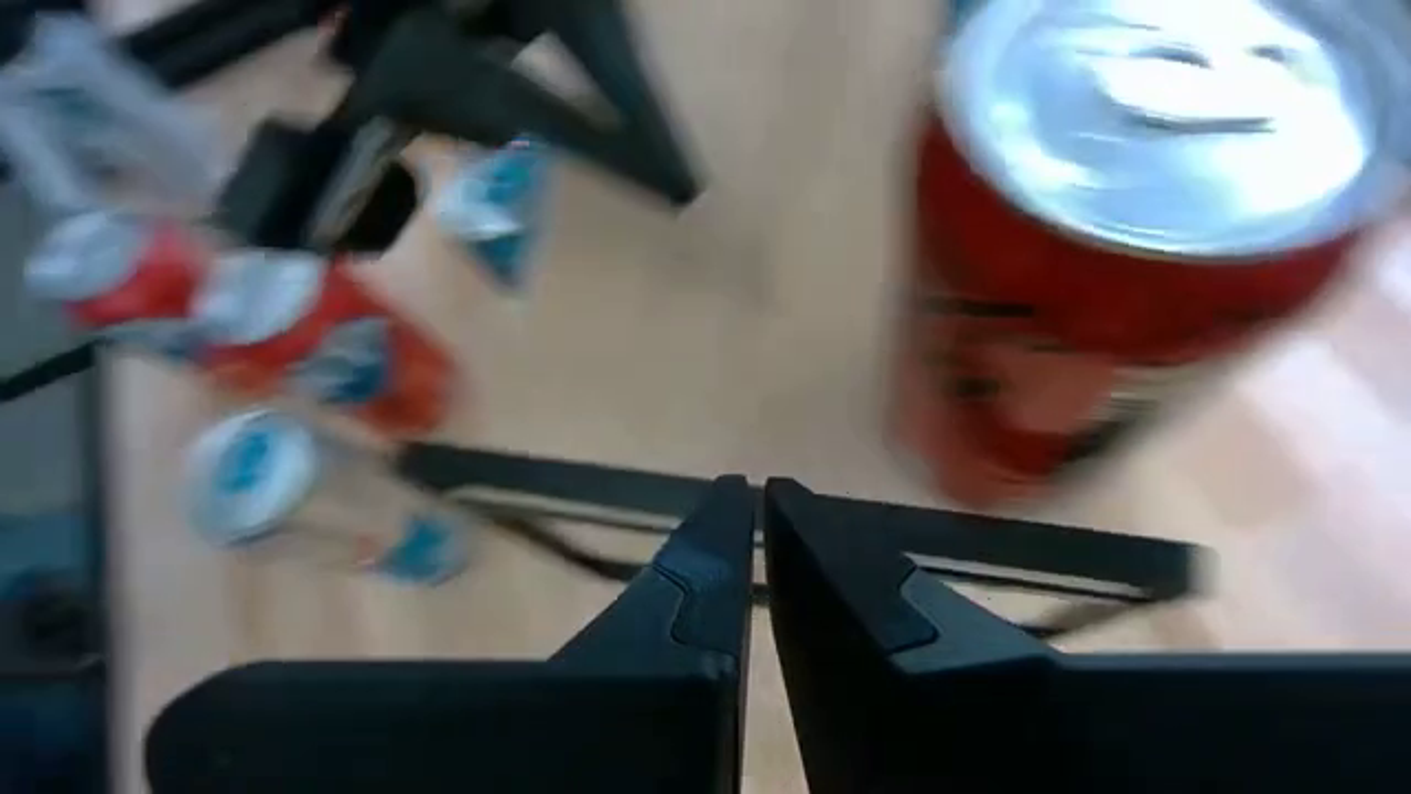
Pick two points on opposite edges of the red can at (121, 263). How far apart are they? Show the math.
Real size ≈ 6.0 cm
Edge pixels: (104, 333), (134, 216)
Apparent size = √((134 − 104)² + (333 − 216)²) = 121 px
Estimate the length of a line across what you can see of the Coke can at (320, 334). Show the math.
Real size ≈ 12.5 cm
Edge pixels: (197, 298), (453, 374)
Apparent size = √((453 − 197)² + (374 − 298)²) = 267 px
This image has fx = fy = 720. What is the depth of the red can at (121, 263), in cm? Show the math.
Distance from the camera = focal length × real size ÷ apparent size = 720 × 6.0 ÷ 121 = 35.7 cm
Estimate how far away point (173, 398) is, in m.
0.46
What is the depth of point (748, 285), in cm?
23.5
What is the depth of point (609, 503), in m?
0.18
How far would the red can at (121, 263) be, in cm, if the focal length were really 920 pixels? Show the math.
Distance from the camera = focal length × real size ÷ apparent size = 920 × 6.0 ÷ 121 = 45.6 cm
